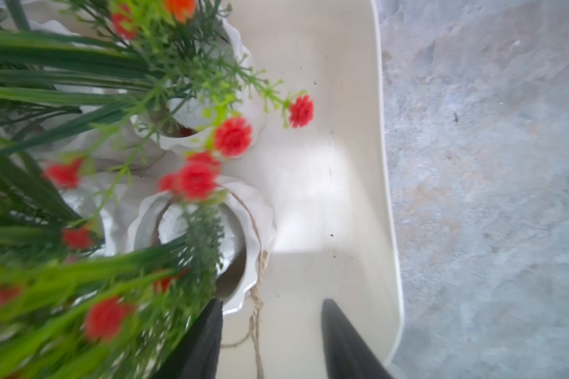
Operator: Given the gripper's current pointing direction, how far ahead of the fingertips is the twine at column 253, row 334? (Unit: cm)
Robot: Close to 5.0 cm.
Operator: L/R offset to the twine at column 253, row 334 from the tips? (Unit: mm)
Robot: That's 20 mm to the left.
